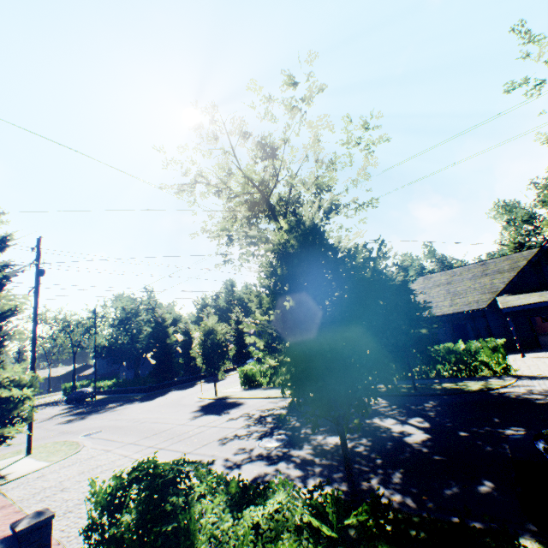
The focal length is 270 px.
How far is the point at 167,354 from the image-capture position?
1465 inches

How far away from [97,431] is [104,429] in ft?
1.34

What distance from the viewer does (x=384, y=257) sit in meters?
4.84

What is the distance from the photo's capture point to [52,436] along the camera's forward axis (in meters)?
17.5

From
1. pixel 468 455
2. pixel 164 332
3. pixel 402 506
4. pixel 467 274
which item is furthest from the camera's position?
pixel 164 332

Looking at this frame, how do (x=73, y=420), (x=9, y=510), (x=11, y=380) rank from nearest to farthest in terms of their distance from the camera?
(x=9, y=510) < (x=11, y=380) < (x=73, y=420)

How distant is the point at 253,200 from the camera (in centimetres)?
2141

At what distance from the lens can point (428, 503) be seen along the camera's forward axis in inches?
211

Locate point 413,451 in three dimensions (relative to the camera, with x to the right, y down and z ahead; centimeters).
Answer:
(384, 488, 752)

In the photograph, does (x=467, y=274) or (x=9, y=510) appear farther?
(x=467, y=274)

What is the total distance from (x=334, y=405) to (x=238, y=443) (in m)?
6.64

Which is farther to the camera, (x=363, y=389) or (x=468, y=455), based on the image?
(x=468, y=455)

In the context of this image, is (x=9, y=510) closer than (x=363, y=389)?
No

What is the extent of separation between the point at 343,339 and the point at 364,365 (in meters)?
0.56

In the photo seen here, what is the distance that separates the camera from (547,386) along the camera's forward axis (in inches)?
432

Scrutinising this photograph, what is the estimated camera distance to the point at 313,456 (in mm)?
8188

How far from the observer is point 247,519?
292 centimetres

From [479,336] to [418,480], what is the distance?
69.3ft

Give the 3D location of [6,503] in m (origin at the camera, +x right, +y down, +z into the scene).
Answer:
(-8.32, 7.15, 8.52)

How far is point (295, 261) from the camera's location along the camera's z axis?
19.3ft

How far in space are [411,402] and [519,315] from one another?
15.8 metres

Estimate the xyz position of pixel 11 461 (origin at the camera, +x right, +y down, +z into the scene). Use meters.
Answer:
(-12.32, 8.83, 12.87)

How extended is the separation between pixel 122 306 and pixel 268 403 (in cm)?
3393
